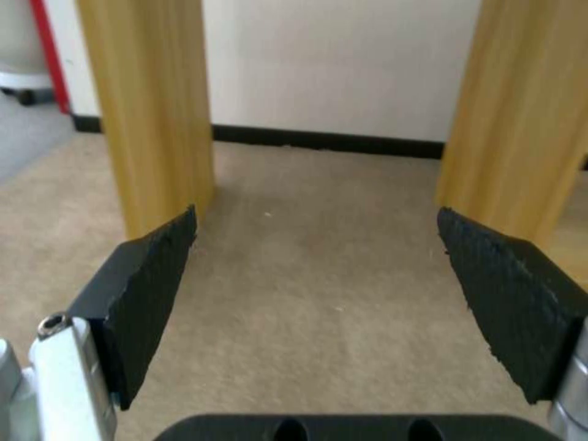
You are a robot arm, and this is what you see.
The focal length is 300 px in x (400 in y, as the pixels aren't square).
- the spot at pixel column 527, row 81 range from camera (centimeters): 50
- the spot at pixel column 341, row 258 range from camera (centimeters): 68
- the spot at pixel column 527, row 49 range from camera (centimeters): 51
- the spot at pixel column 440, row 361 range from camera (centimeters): 50
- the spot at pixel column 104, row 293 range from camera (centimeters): 8
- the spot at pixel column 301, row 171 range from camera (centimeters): 97
